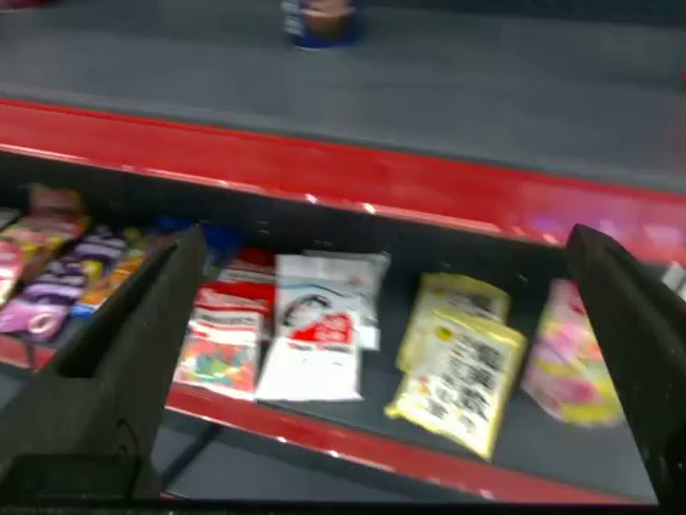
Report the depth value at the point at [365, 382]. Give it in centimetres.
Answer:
64.9 cm
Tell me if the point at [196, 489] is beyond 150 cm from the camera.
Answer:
nope
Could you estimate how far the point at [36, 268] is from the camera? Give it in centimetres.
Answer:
81.3 cm
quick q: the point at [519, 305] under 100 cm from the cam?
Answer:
yep
